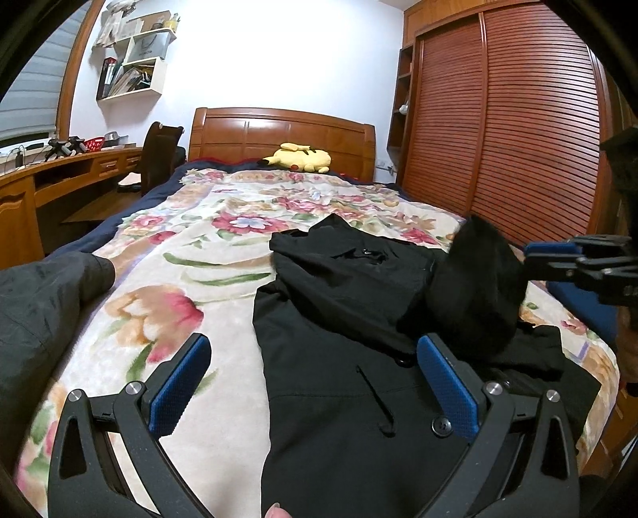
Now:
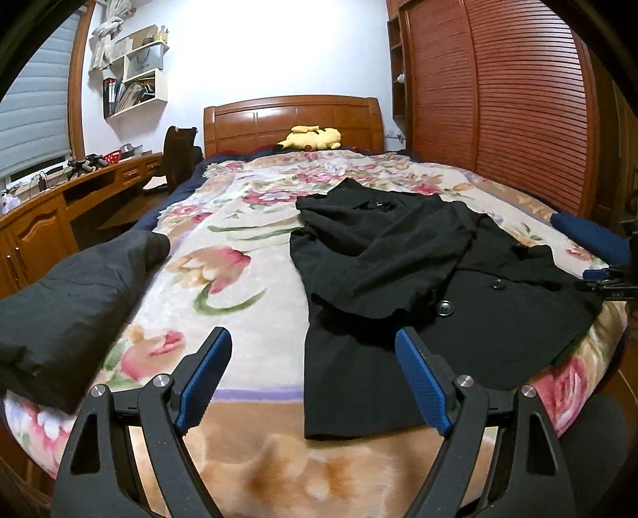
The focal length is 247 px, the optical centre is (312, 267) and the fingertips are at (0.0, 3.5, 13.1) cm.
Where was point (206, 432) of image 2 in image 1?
out of view
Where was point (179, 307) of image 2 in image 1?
[109, 376]
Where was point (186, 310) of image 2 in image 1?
[117, 384]
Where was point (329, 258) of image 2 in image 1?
[303, 338]
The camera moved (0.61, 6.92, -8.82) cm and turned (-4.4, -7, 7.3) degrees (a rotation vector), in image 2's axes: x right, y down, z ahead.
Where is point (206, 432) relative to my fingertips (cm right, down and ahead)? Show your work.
In image 1: out of view, so can't triangulate
Depth ≈ 13.7 cm
Right of the camera ≈ -7.7 cm
Down from the camera ≈ 11.9 cm
Offset = (right, down, depth) − fingertips = (-7.7, 11.9, 13.7) − (0.0, 3.5, 13.1) = (-7.7, 8.4, 0.6) cm
Would closing now pinch that exact spot? no
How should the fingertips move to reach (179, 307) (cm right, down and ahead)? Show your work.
In image 1: (109, 376)
Lens distortion: too large to triangulate
Depth ≈ 28.9 cm
Right of the camera ≈ -17.6 cm
Down from the camera ≈ 5.2 cm
Offset = (right, down, depth) − fingertips = (-17.6, 5.2, 28.9) − (0.0, 3.5, 13.1) = (-17.6, 1.7, 15.8) cm
Would closing now pinch that exact spot? no
